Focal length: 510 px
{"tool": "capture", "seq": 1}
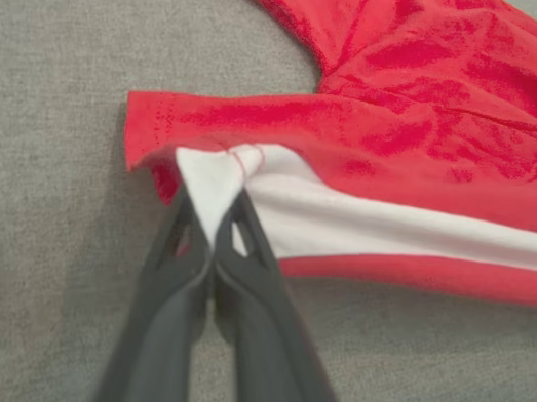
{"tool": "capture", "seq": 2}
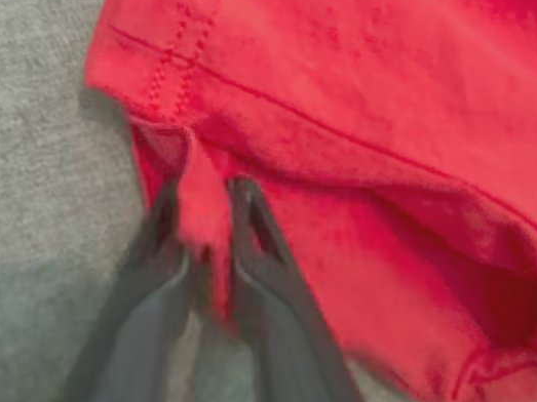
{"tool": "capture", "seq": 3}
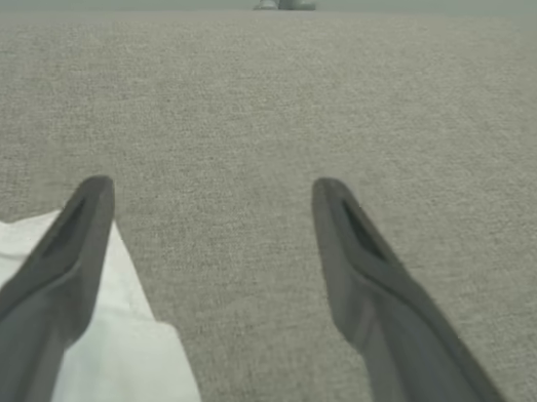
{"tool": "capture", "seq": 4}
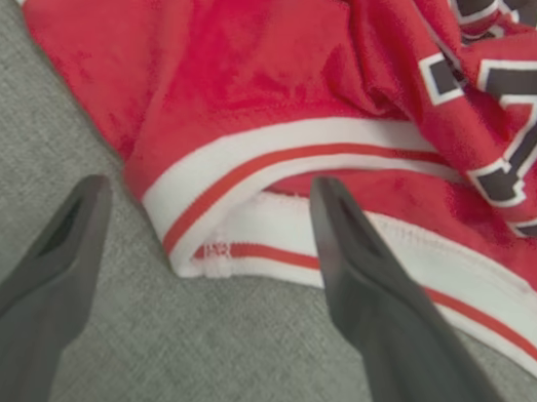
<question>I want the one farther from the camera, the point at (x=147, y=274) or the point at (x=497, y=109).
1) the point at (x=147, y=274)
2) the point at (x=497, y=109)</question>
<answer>2)</answer>
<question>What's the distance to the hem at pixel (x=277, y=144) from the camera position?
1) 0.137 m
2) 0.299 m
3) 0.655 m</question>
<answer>1)</answer>
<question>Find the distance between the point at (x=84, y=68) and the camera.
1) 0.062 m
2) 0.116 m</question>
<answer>2)</answer>
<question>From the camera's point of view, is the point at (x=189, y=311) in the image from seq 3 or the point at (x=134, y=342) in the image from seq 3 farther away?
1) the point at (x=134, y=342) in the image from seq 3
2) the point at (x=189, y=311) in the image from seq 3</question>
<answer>2)</answer>
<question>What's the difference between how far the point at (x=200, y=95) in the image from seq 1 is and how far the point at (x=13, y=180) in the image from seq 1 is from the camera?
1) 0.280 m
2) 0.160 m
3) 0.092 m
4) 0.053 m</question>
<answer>4)</answer>
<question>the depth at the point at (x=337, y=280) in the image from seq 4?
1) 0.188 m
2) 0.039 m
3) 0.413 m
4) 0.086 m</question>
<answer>4)</answer>
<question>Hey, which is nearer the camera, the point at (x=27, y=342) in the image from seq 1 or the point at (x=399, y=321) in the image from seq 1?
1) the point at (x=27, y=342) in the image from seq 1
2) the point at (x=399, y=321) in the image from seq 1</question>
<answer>1)</answer>
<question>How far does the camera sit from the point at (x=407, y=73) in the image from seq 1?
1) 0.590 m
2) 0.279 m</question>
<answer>2)</answer>
